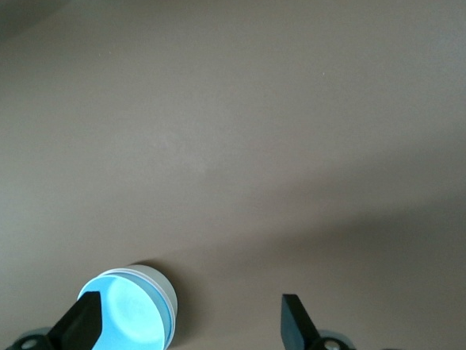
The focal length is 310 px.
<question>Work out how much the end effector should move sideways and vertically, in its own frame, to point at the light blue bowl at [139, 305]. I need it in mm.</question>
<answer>left by 85 millimetres; down by 121 millimetres</answer>
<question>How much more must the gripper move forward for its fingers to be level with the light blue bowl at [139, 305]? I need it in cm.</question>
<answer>22.3 centimetres</answer>
